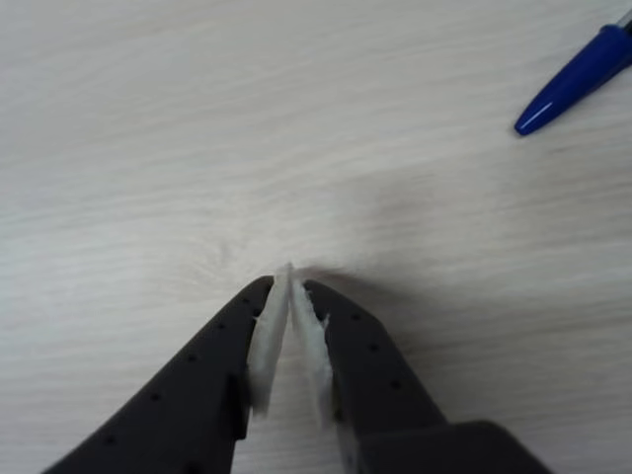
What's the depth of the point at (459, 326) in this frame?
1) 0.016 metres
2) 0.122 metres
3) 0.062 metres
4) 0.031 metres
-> 2
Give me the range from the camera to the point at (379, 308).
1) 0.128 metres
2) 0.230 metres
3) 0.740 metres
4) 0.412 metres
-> 1
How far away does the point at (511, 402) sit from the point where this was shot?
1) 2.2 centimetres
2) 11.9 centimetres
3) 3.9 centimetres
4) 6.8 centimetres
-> 2
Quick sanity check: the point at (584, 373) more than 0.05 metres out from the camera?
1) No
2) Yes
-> 2
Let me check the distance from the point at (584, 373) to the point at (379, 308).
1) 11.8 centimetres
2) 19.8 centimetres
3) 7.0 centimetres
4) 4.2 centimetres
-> 3
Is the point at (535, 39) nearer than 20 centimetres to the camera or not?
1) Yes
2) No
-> 1
